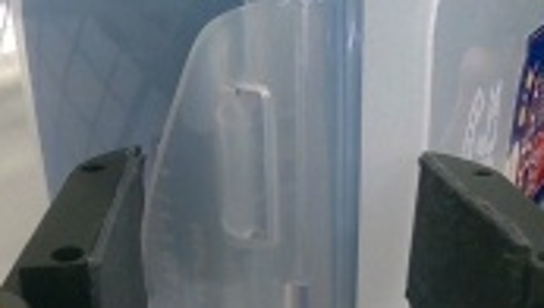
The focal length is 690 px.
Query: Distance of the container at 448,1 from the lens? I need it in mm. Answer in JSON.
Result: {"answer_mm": 146}
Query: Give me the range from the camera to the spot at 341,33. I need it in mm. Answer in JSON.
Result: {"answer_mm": 98}
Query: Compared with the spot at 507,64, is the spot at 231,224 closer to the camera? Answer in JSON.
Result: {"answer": true}
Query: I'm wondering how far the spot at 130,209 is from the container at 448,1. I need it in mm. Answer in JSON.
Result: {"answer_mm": 83}
